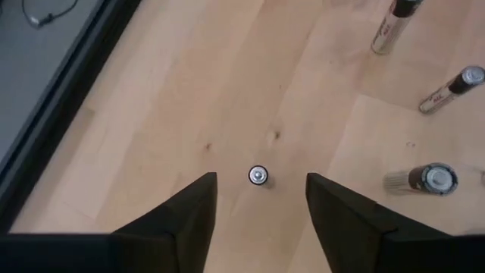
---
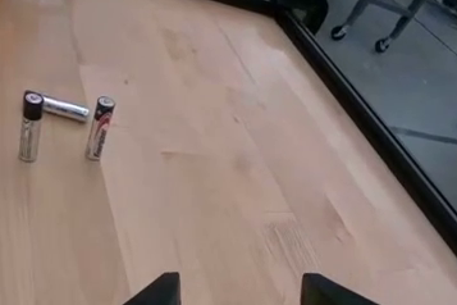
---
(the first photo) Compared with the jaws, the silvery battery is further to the right in the image.
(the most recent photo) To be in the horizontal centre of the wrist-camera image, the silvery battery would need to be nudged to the right.
